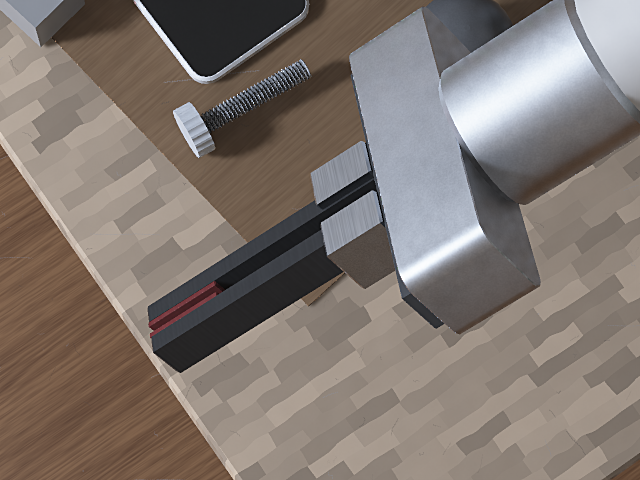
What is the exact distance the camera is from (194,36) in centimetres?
137.6

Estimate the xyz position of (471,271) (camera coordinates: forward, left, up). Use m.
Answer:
(0.949, -0.056, -0.012)

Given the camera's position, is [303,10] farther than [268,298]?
Yes

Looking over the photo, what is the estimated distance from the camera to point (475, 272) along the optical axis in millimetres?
949

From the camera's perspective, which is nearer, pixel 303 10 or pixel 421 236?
pixel 421 236

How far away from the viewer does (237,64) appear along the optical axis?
54.17 inches

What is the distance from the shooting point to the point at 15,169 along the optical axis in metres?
2.215

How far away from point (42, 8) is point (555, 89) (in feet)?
1.525

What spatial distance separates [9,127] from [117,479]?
0.824 metres

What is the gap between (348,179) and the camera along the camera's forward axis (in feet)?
3.329

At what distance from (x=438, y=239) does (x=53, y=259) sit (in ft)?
4.191

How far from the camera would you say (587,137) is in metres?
0.963

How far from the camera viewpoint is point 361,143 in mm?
1022

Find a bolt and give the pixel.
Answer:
[234, 107]

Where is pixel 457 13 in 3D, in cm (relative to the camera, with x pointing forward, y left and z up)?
(133.3, -7.2, 11.9)

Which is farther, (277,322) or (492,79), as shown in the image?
(277,322)

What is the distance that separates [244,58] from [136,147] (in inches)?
2.97

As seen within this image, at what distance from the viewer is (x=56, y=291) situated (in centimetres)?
219.1
